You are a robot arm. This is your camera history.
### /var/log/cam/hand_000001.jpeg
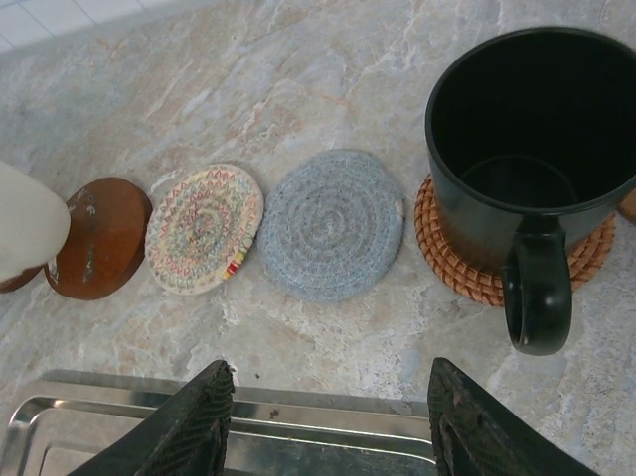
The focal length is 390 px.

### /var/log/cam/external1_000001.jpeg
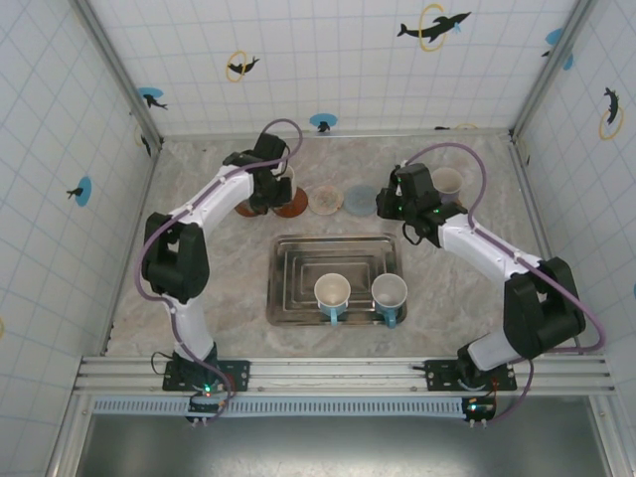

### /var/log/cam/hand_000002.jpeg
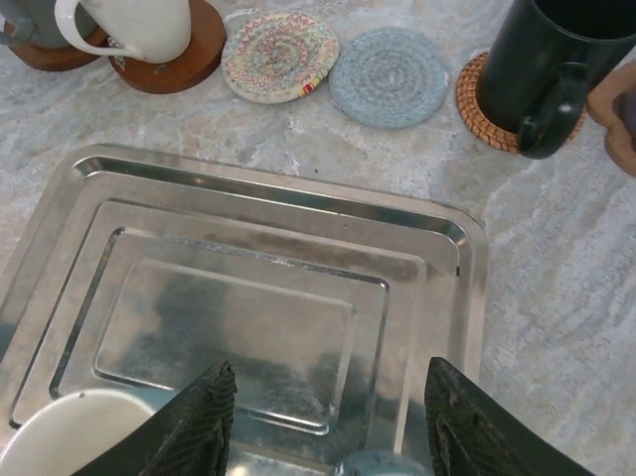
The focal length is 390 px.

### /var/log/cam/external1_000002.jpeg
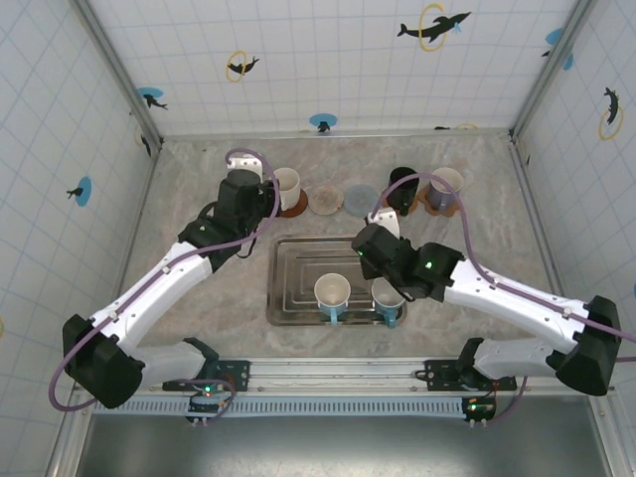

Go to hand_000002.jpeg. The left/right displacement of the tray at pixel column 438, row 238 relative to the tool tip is 8.4 cm right.
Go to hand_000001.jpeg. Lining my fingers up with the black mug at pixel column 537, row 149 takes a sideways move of 11.6 cm right.
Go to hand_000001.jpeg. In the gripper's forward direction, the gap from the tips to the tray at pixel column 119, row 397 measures 12.0 cm.
